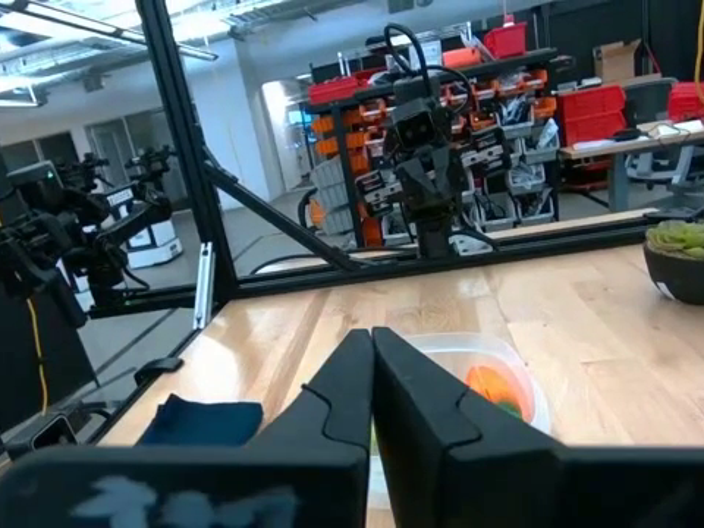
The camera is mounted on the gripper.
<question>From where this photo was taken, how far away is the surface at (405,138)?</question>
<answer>599 millimeters.</answer>
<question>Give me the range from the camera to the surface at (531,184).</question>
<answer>2240 millimeters.</answer>
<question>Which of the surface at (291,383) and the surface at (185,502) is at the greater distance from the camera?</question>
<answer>The surface at (291,383).</answer>
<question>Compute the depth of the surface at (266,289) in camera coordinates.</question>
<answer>804 millimeters.</answer>
